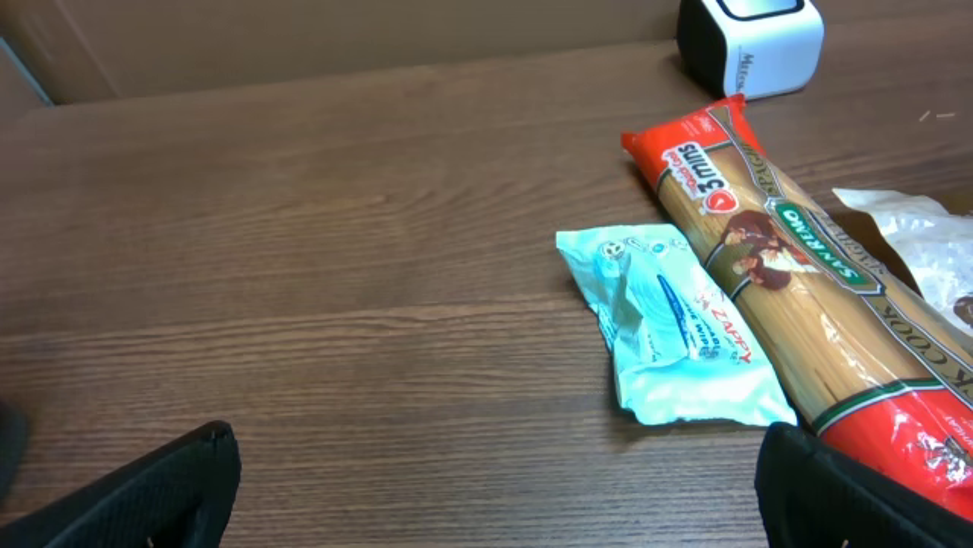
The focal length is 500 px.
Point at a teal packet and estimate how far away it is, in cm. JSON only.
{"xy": [694, 370], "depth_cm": 23.4}
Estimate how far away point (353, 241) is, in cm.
36.3
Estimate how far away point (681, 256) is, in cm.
27.1
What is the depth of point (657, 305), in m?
0.252
